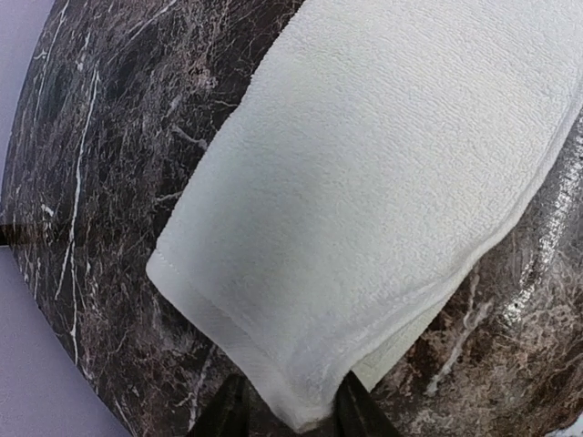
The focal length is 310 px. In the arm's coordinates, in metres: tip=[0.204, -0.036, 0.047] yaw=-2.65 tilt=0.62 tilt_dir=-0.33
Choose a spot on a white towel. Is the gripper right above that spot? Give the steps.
White towel: at (397, 129)
Going straight down, the gripper lands at: (322, 353)
Error right in the image ≈ 0.031 m
Error up in the image ≈ 0.086 m
Image right, in the arm's axes = (cos(yaw), sin(yaw)) = (cos(-2.65), sin(-2.65)) = (-0.882, -0.472)
Image up, in the arm's axes = (-sin(yaw), cos(yaw)) = (0.472, -0.882)
Move = error right · image right + error up · image up = 0.031 · (-0.882, -0.472) + 0.086 · (0.472, -0.882) = (0.013, -0.090) m
New position = tip + move = (0.204, -0.036) + (0.013, -0.090) = (0.217, -0.126) m
Length of the move = √(0.013² + (-0.090)²) = 0.091 m
Lined up (within 0.02 m)? 0.091 ≥ 0.02, so no
